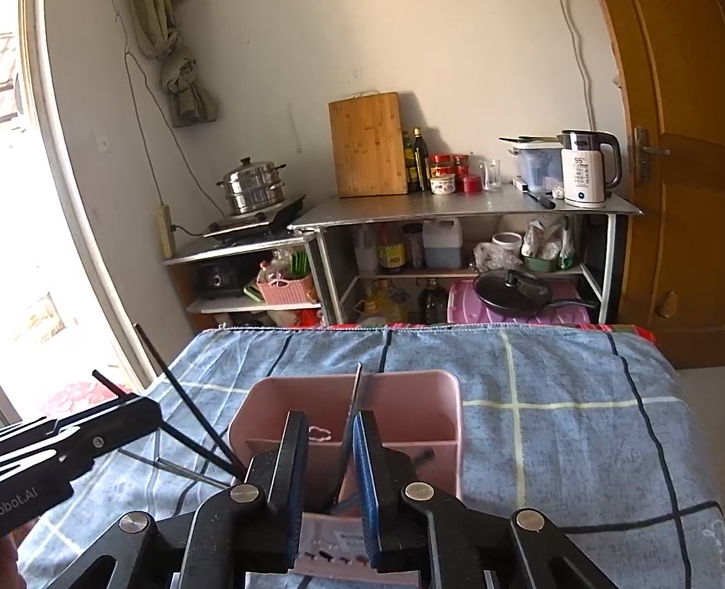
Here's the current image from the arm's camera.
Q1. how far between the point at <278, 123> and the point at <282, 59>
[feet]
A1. 1.1 feet.

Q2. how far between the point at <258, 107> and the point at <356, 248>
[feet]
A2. 2.7 feet.

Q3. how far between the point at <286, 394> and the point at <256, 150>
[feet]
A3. 5.4 feet.

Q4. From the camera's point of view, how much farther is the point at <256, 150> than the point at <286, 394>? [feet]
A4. 4.5 feet.

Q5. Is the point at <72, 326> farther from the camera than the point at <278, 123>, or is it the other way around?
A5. The point at <72, 326>.

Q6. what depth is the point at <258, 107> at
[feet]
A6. 5.0 feet.

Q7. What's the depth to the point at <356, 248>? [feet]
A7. 5.1 feet.

